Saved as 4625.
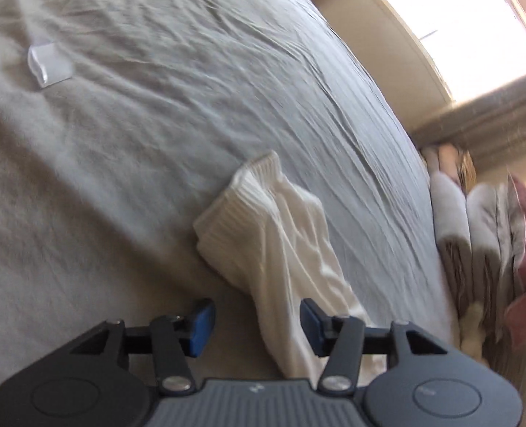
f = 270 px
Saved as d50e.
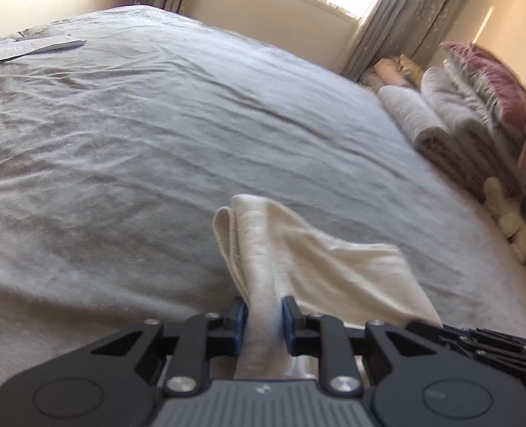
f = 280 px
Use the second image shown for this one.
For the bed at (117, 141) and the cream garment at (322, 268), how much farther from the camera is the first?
7.4cm
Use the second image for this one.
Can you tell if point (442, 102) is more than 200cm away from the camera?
no
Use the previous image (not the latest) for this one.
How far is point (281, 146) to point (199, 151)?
11.2cm
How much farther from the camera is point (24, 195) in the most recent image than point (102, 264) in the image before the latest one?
4.7cm
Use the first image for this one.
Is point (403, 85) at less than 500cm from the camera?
yes
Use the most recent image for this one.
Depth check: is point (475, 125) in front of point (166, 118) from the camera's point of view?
no
